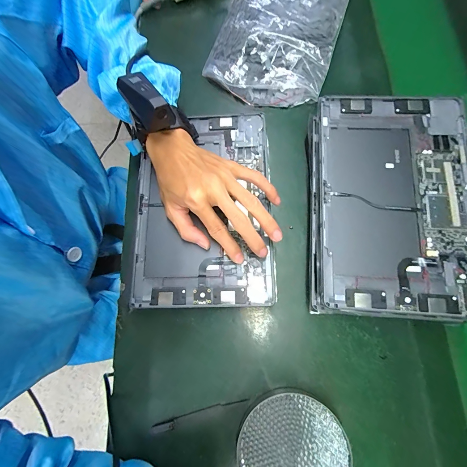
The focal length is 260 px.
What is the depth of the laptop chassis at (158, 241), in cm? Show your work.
Edge pixels: (202, 116), (202, 307)
Real size ≈ 24.5 cm
Apparent size = 307 − 116 = 191 px
Depth = focal length × real size / apparent size = 260 × 24.5 / 191 = 33.4 cm
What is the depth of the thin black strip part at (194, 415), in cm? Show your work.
Edge pixels: (153, 424), (247, 409)
Real size ≈ 10.8 cm
Apparent size = √((247 − 153)² + (424 − 409)²) = 95 px
Depth = focal length × real size / apparent size = 260 × 10.8 / 95 = 29.6 cm
